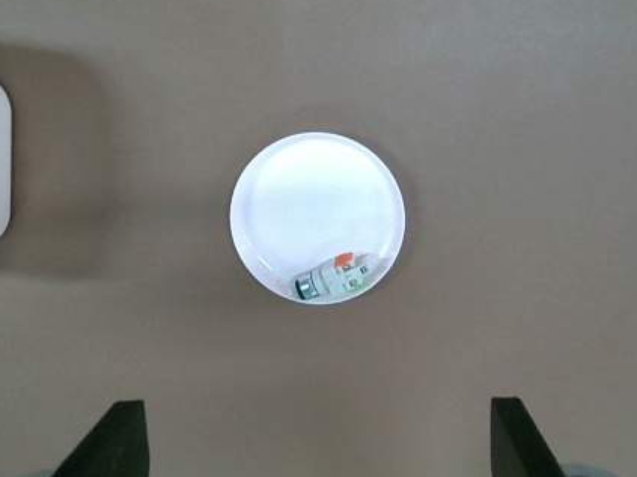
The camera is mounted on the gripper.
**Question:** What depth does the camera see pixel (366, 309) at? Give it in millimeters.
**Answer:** 651 mm, roughly.

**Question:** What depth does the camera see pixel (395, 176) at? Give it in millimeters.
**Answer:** 614 mm, roughly.

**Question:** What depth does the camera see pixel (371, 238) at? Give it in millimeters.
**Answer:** 625 mm, roughly.

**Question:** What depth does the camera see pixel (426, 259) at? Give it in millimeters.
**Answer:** 630 mm, roughly.

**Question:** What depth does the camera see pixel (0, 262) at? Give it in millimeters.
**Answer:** 684 mm, roughly.

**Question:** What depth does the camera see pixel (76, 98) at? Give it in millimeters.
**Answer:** 631 mm, roughly.

